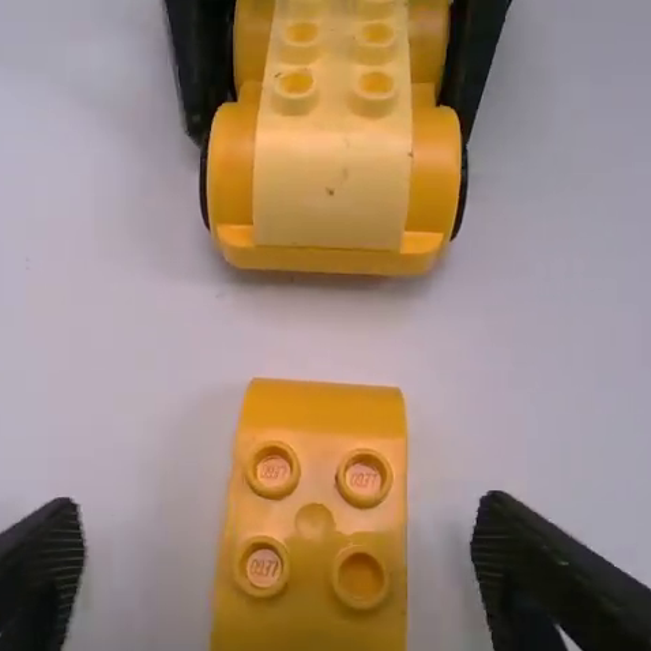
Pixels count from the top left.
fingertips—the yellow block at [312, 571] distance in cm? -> Estimated at 1.2 cm.
